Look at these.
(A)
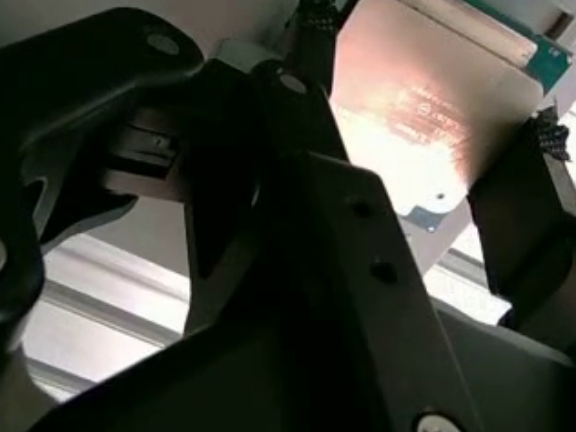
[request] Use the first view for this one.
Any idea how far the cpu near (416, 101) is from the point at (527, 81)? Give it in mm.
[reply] 23 millimetres.
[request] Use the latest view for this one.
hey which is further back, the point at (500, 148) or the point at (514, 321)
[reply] The point at (500, 148).
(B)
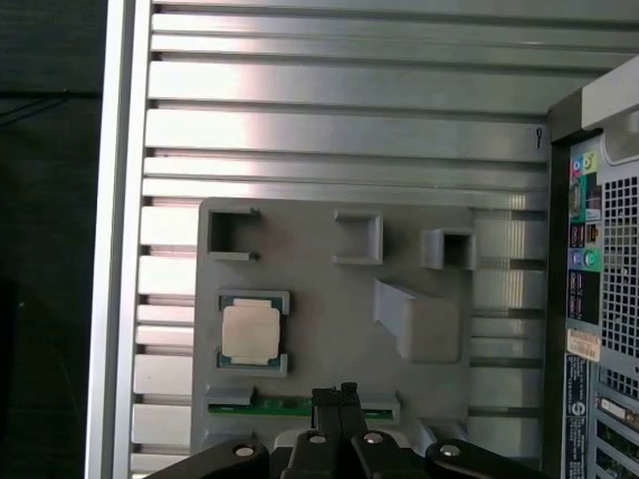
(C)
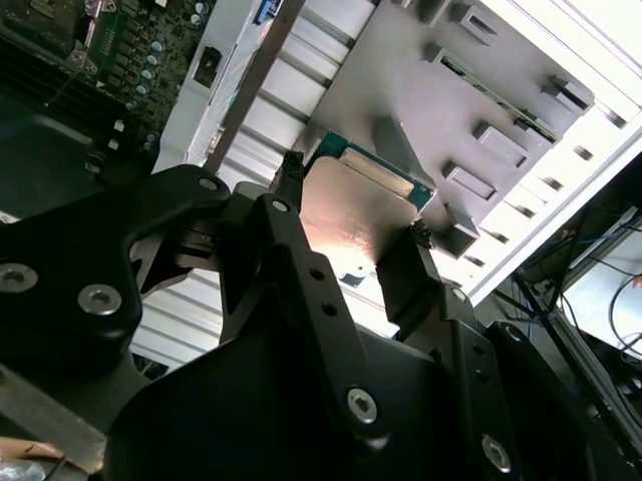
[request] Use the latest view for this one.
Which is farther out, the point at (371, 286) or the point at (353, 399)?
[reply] The point at (371, 286).
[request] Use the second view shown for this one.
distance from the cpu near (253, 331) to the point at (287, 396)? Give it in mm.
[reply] 61 millimetres.
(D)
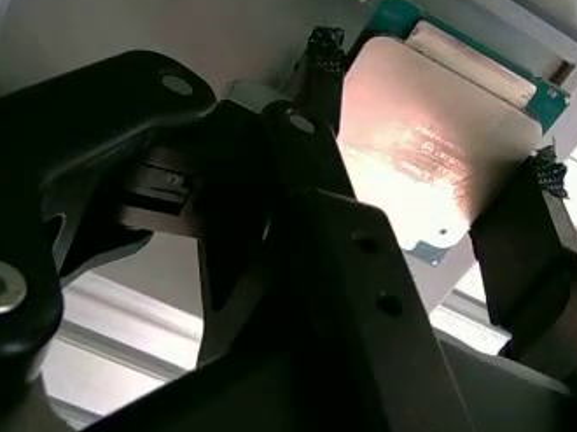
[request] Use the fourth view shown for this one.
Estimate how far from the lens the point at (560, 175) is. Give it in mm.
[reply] 141 millimetres.
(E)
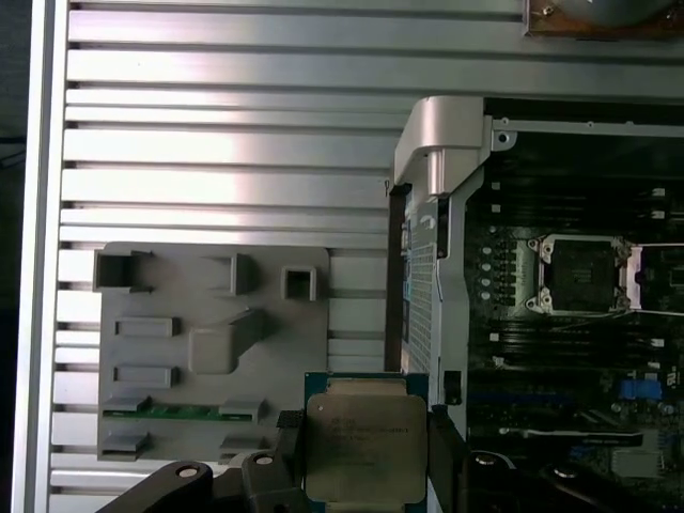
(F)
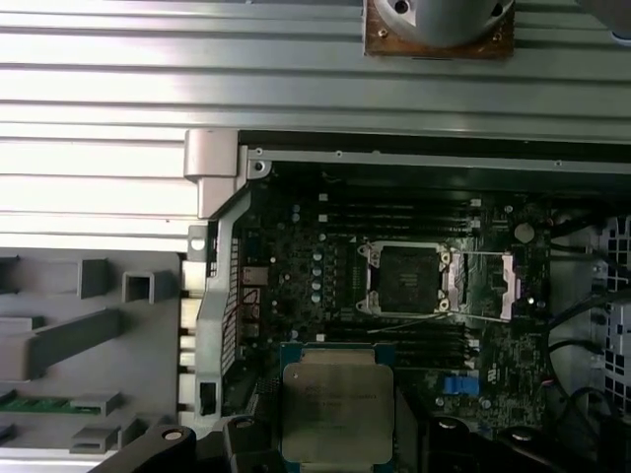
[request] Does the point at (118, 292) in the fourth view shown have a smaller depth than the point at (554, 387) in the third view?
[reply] No.
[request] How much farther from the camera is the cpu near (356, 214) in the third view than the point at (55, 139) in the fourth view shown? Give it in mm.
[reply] 52 millimetres.
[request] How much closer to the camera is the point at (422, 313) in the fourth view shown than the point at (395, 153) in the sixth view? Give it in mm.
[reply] 163 millimetres.
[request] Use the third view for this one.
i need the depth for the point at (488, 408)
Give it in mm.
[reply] 76 millimetres.
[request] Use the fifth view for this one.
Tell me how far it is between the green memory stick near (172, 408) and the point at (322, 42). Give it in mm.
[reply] 383 millimetres.
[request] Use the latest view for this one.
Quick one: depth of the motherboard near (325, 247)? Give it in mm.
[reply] 390 millimetres.
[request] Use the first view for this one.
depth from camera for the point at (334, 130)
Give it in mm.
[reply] 104 millimetres.
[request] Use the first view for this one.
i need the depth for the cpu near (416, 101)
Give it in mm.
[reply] 141 millimetres.
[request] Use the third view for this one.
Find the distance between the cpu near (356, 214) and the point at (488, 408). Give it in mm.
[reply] 81 millimetres.
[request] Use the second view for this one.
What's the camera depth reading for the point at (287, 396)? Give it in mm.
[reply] 346 millimetres.
